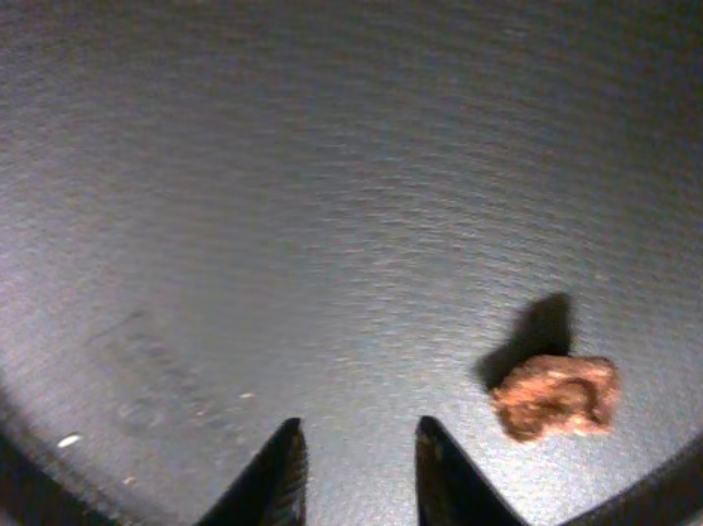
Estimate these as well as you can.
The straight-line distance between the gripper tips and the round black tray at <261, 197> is 3 inches.
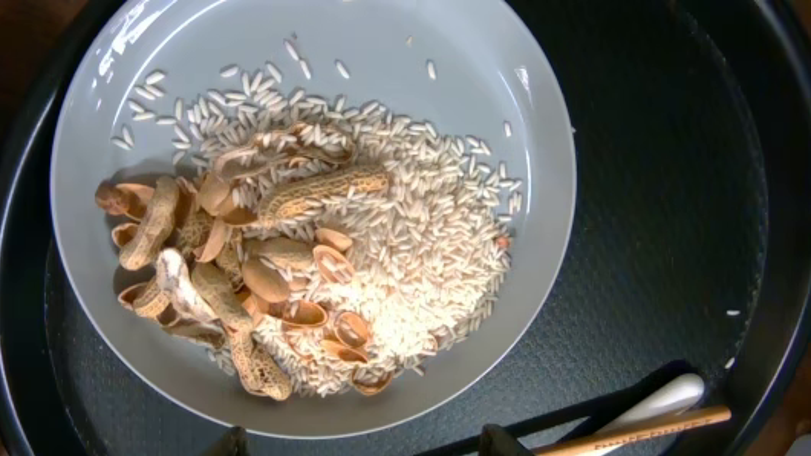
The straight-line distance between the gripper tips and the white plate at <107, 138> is 6 inches.
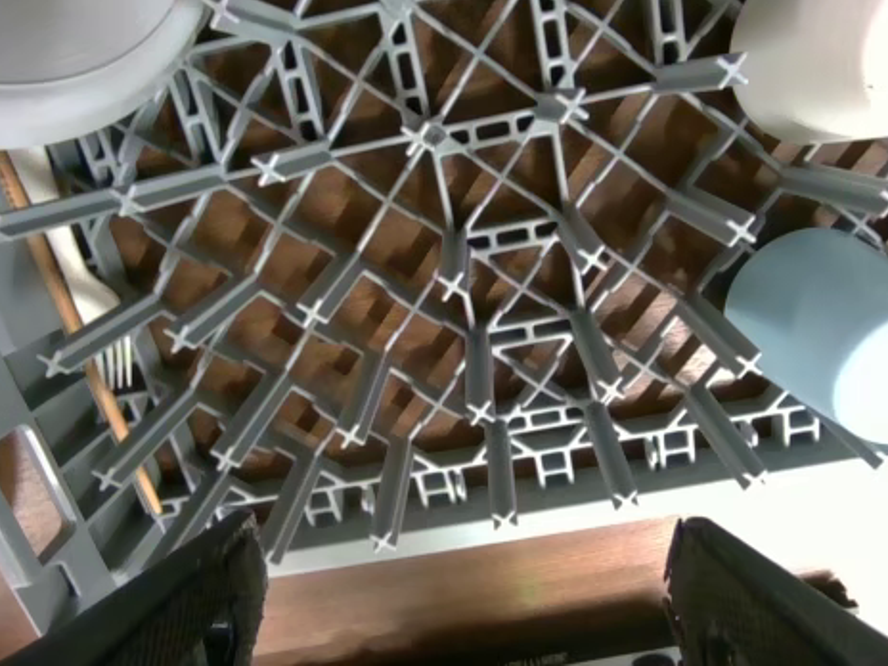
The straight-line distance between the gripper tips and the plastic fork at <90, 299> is 12 inches.
